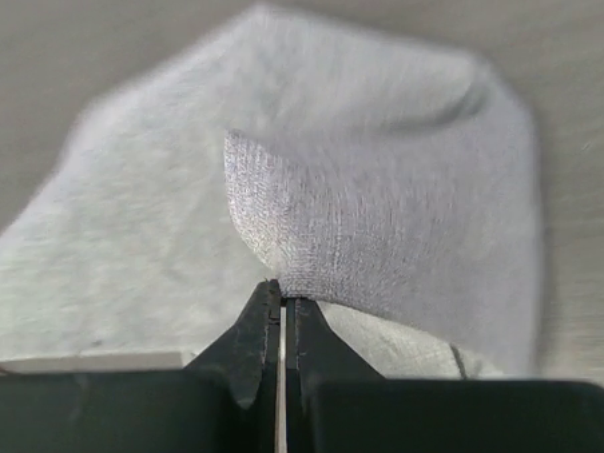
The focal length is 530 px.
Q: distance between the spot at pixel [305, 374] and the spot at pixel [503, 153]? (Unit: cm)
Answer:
They're about 26.4cm apart.
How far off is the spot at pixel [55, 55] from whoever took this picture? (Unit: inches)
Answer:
The spot at pixel [55, 55] sits about 20.0in away.
